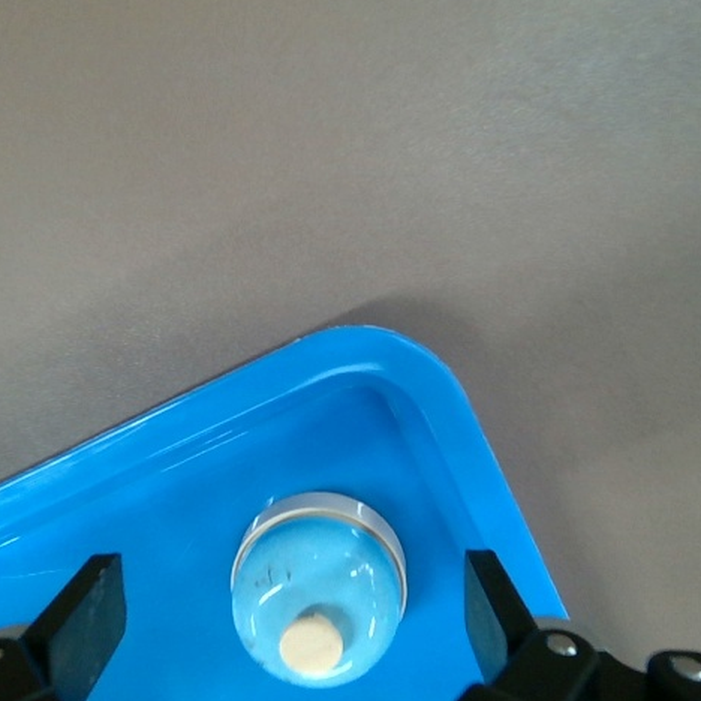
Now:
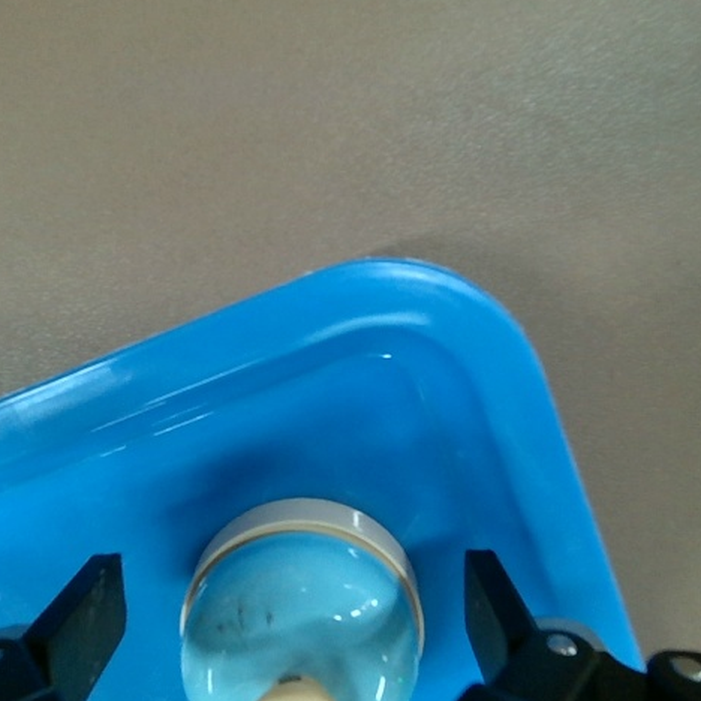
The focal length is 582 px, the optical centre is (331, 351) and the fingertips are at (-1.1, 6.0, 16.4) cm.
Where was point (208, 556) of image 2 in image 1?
[249, 535]
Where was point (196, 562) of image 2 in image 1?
[240, 541]
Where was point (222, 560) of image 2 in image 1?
[257, 538]
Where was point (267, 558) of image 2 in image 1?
[288, 535]
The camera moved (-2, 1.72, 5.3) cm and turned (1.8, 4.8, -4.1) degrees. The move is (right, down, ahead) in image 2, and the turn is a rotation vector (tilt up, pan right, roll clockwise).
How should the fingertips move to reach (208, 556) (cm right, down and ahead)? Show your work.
Same point in image 1: (249, 535)
Lens distortion: small
With the camera's turn undone = (249, 535) rotated by (-1.8, -4.8, 4.1) degrees = (183, 550)
Parallax in x = 183 − 208 = -25 px
Pixels from centre = 183 − 331 = -148 px
Depth = (focal length × move right − pixels from centre × move ahead) / parallax = (582 × (-2) − (-148) × 5.3) / (-25) = (-1164 − (-784.4)) / (-25) = -379.6 / (-25) = 15.2 cm
Right of the camera = (x − centre x) × depth / focal length = (208 − 331) × 15.2 / 582 = -3.2 cm
Down from the camera = (y − centre y) × depth / focal length = (556 − 351) × 15.2 / 582 = 5.4 cm
From the fingertips = (right, down, depth) − fingertips = (-3.2, 5.4, 15.2) − (-1.1, 6.0, 16.4) = (-2.1, -0.6, -1.2) cm
Between the fingers? maybe
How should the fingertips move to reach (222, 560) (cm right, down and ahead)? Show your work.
Same point in image 1: (257, 538)
Lens distortion: small
With the camera's turn undone = (257, 538) rotated by (-1.8, -4.8, 4.1) degrees = (191, 554)
Parallax in x = 191 − 222 = -31 px
Pixels from centre = 191 − 331 = -140 px
Depth = (focal length × move right − pixels from centre × move ahead) / parallax = (582 × (-2) − (-140) × 5.3) / (-31) = (-1164 − (-742)) / (-31) = -422 / (-31) = 13.6 cm
Right of the camera = (x − centre x) × depth / focal length = (222 − 331) × 13.6 / 582 = -2.5 cm
Down from the camera = (y − centre y) × depth / focal length = (560 − 351) × 13.6 / 582 = 4.9 cm
From the fingertips = (right, down, depth) − fingertips = (-2.5, 4.9, 13.6) − (-1.1, 6.0, 16.4) = (-1.4, -1.1, -2.8) cm
Between the fingers? maybe
